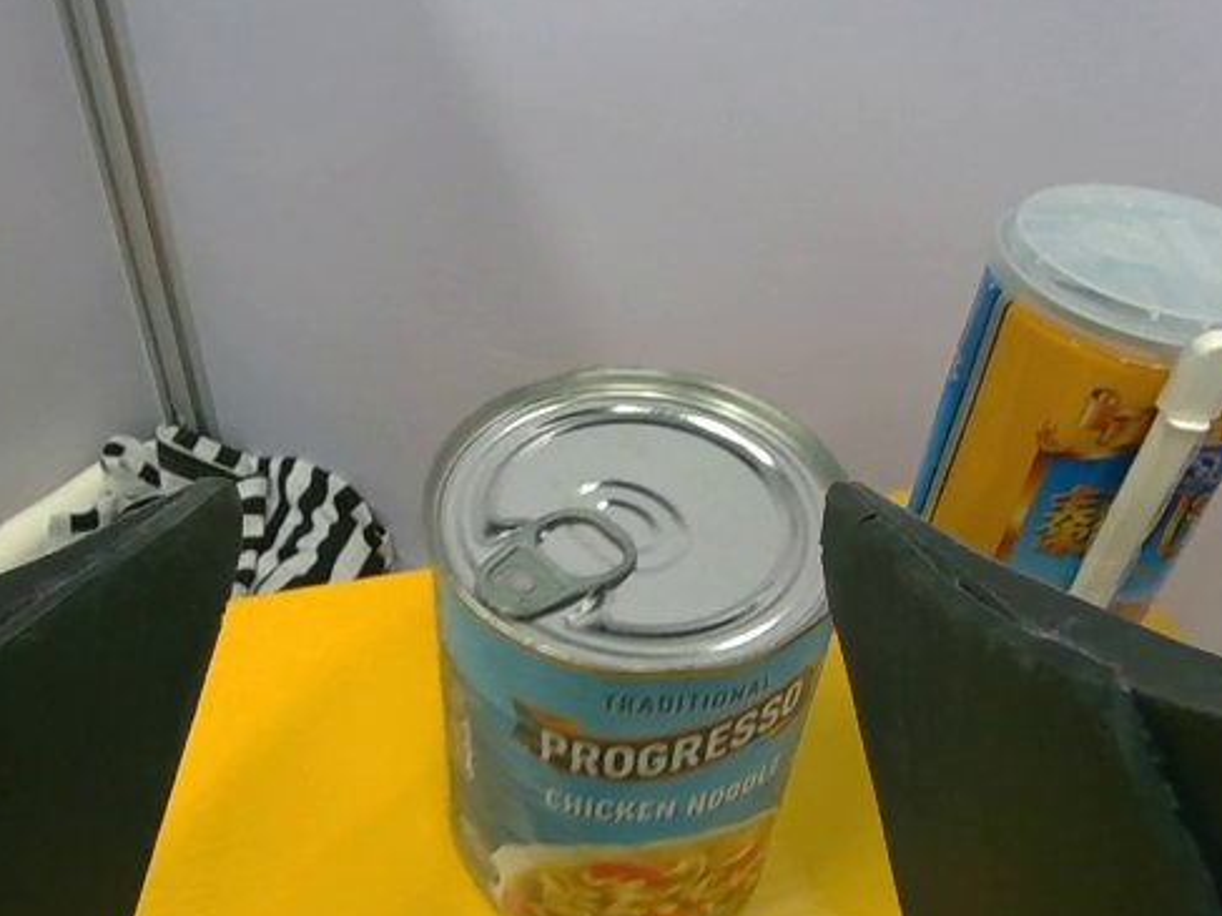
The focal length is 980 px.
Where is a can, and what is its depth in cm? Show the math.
Location: (623, 520)
Edge pixels: (442, 650), (817, 678)
Size in pixels = sqrt((817 - 442)^2 + (678 - 650)^2) = 376 px
Real size: about 7.2 cm
Depth = focal length * real size / size in pixels = 980 * 7.2 / 376 = 18.8 cm
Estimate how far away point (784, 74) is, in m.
0.436
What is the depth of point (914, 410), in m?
0.480
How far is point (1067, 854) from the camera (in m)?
0.077
